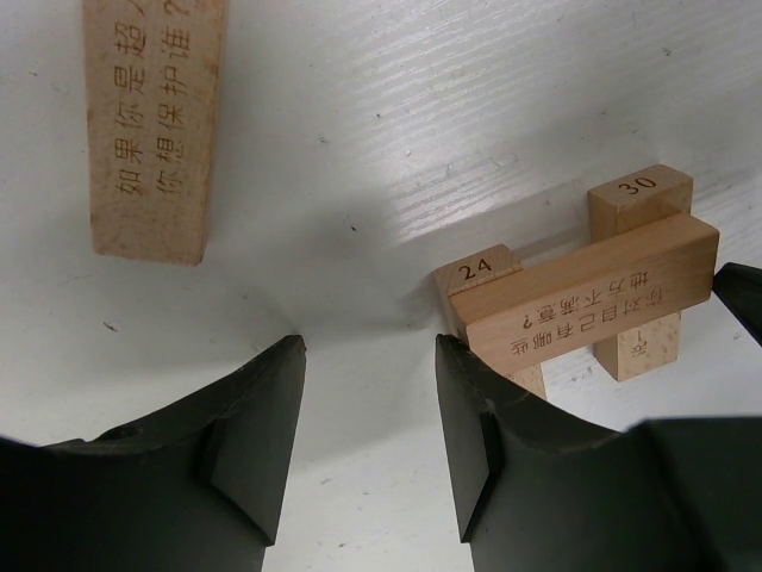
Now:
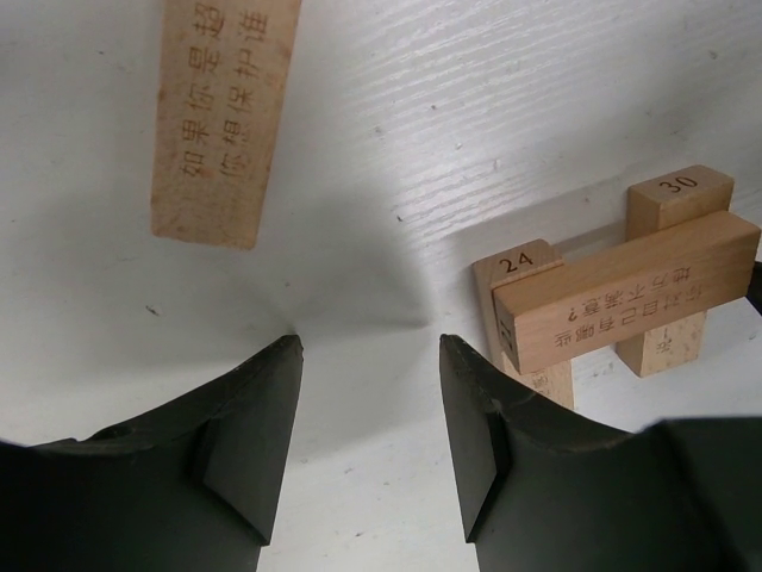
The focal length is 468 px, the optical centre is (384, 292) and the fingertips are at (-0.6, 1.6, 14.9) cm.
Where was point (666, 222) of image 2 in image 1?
[625, 225]
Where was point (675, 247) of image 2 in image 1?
[631, 251]
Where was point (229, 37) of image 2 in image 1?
[153, 55]
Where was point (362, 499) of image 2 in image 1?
[342, 510]
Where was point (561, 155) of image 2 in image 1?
[516, 158]
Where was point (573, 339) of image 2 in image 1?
[530, 346]
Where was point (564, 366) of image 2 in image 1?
[534, 372]
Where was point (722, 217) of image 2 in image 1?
[679, 220]
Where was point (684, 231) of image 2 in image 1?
[641, 235]
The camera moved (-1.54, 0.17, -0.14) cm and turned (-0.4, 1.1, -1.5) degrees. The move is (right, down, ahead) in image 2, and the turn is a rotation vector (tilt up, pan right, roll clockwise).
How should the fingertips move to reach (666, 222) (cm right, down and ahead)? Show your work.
Match in image 1: (625, 225)
Lens distortion: small
Corrected for the turn = (625, 225) rotated by (0.4, -1.1, 1.5) degrees = (616, 228)
Parallax in x = 616 - 666 = -50 px
Pixels from centre = 616 - 384 = 232 px
Depth = (focal length × move right - pixels from centre × move ahead) / parallax = (468 × (-1.54) - 232 × (-0.14)) / (-50) = (-720.72 - (-32.48)) / (-50) = -688.24 / (-50) = 13.8 cm
Right of the camera = (x - centre x) × depth / focal length = (666 - 384) × 13.8 / 468 = 8.3 cm
Down from the camera = (y - centre y) × depth / focal length = (222 - 292) × 13.8 / 468 = -2.1 cm
From the fingertips = (right, down, depth) - fingertips = (8.3, -2.1, 13.8) - (-0.6, 1.6, 14.9) = (8.9, -3.7, -1.1) cm
Would closing now pinch that exact spot? no
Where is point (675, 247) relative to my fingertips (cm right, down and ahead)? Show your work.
Match in image 1: (631, 251)
Lens distortion: small
Corrected for the turn = (631, 251) rotated by (0.4, -1.1, 1.5) degrees = (621, 254)
Parallax in x = 621 - 675 = -54 px
Pixels from centre = 621 - 384 = 237 px
Depth = (focal length × move right - pixels from centre × move ahead) / parallax = (468 × (-1.54) - 237 × (-0.14)) / (-54) = (-720.72 - (-33.18)) / (-54) = -687.54 / (-54) = 12.7 cm
Right of the camera = (x - centre x) × depth / focal length = (675 - 384) × 12.7 / 468 = 7.9 cm
Down from the camera = (y - centre y) × depth / focal length = (247 - 292) × 12.7 / 468 = -1.2 cm
From the fingertips = (right, down, depth) - fingertips = (7.9, -1.2, 12.7) - (-0.6, 1.6, 14.9) = (8.5, -2.8, -2.2) cm
Would closing now pinch that exact spot? no
